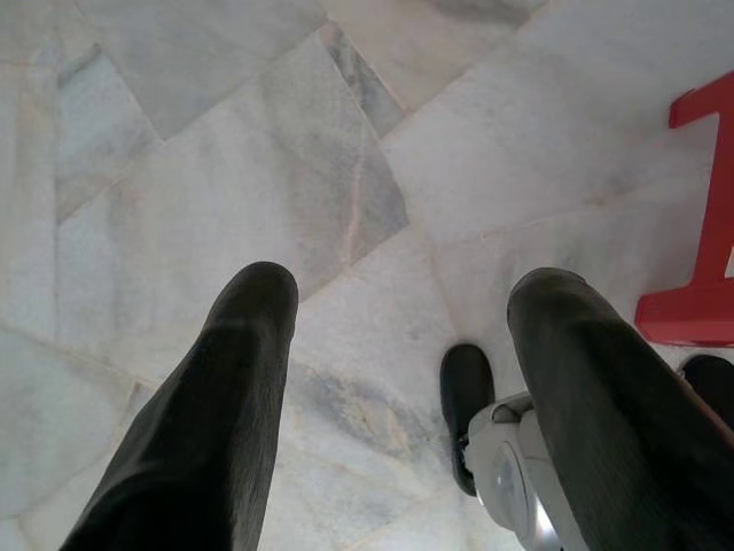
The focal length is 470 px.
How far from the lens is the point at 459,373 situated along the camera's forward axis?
631mm

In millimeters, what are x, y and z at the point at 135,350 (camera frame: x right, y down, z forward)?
(-366, 122, 716)

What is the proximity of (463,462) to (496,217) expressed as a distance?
339mm

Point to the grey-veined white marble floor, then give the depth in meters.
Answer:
[231, 172], 0.713 meters

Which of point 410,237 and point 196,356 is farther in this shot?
point 410,237

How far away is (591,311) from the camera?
0.080 meters

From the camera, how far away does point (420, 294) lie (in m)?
0.662

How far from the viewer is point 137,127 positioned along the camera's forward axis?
2.424 feet

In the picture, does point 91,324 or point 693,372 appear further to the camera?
point 91,324

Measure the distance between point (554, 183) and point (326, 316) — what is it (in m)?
0.375

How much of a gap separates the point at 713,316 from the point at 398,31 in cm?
55.8

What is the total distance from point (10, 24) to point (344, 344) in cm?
78.5

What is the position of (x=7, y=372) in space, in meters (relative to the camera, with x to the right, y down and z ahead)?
(-0.588, 0.163, 0.742)

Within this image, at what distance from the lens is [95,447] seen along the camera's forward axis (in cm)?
71.4

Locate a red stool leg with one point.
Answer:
[719, 212]

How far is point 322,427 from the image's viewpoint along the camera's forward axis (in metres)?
0.667

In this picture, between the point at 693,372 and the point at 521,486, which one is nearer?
the point at 521,486

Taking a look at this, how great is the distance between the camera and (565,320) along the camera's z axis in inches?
3.15

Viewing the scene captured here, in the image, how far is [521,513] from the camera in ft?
0.846
